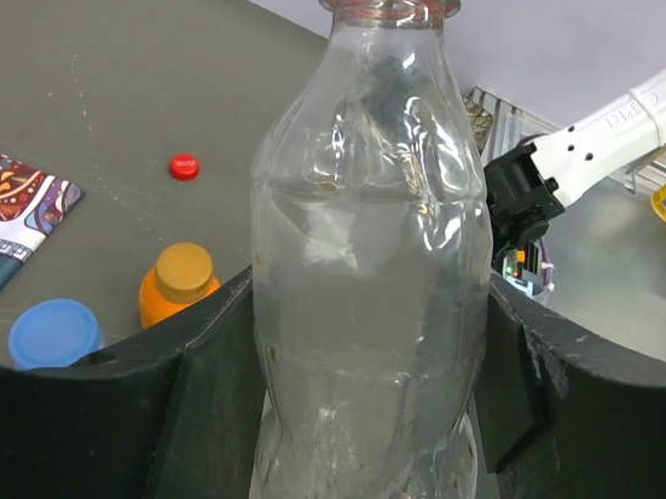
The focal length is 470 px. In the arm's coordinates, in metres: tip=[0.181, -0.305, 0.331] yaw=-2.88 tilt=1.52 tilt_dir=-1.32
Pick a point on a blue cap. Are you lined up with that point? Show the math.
Blue cap: at (53, 334)
Going straight down, the gripper lands at: (369, 270)
Error right in the image ≈ -0.108 m
Error up in the image ≈ 0.000 m
Image right, in the arm's axes = (cos(yaw), sin(yaw)) = (cos(-2.88), sin(-2.88)) = (-0.966, -0.259)
Image up, in the arm's axes = (-sin(yaw), cos(yaw)) = (0.259, -0.966)
Move = error right × image right + error up × image up = -0.108 × (-0.966, -0.259) + 0.000 × (0.259, -0.966) = (0.104, 0.028) m
New position = tip + move = (0.181, -0.305) + (0.104, 0.028) = (0.285, -0.277) m
Distance to move = √(0.104² + 0.028²) = 0.108 m
Lined up (within 0.02 m)? 0.108 ≥ 0.02, so no
